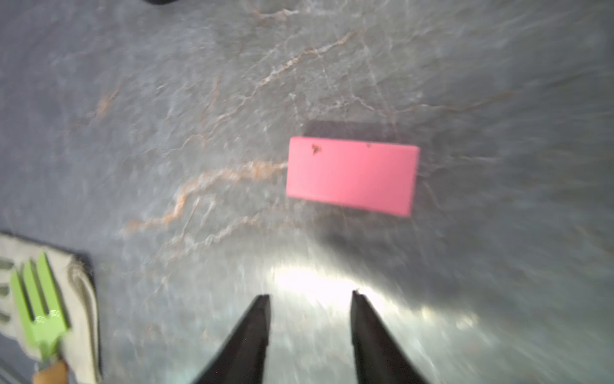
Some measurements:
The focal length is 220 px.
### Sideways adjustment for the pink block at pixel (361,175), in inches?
For the pink block at pixel (361,175): 1.0 in right.

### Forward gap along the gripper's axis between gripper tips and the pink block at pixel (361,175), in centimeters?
About 3.0 cm, forward only.

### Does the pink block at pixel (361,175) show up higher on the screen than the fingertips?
Yes.

